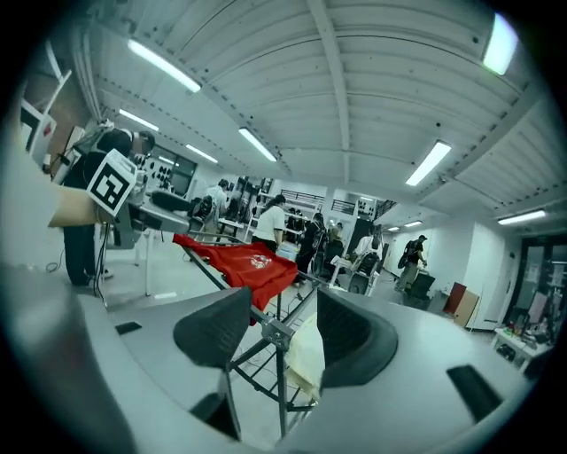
is the spot at pixel <236, 117> closer than 100 cm to the camera
(yes/no)

No

Depth of the spot at pixel <279, 267> from the viewer (centimetres)? A rough figure will do.

67 cm

Is distance camera to the spot at pixel <337, 148> smaller than 100 cm? (yes/no)

No

I need to know: is the spot at pixel <291, 124> over 100 cm from the camera? (yes/no)

Yes

Is the gap between the camera and the spot at pixel <241, 121> smaller than 130 cm? (yes/no)

No

